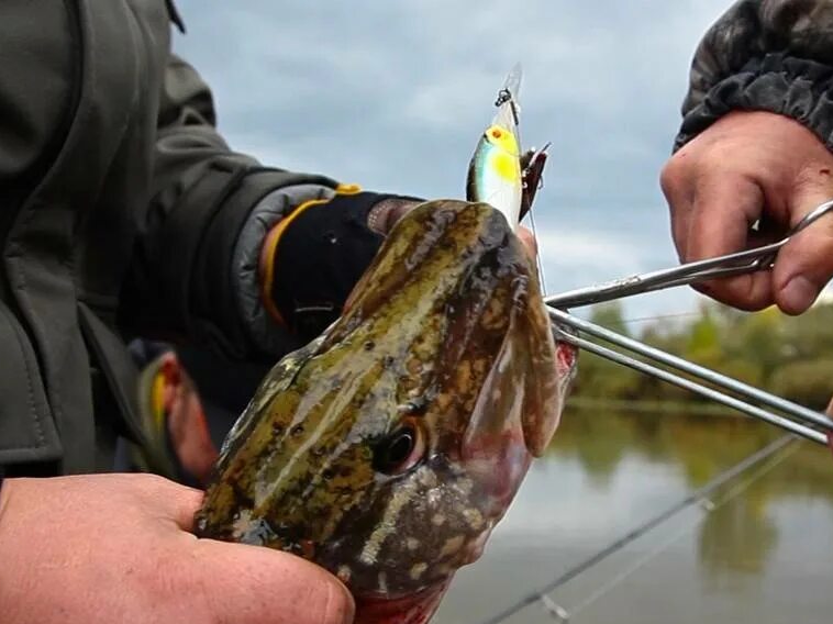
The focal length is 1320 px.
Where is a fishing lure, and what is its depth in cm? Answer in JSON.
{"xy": [506, 158], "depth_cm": 62.0}
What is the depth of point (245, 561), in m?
0.573
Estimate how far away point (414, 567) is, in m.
0.593
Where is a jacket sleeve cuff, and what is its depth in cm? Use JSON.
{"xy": [806, 104], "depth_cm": 68.8}
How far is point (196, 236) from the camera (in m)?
0.858
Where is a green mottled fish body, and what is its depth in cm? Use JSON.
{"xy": [399, 443], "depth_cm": 58.7}
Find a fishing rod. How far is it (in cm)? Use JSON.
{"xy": [672, 513], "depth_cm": 127.0}
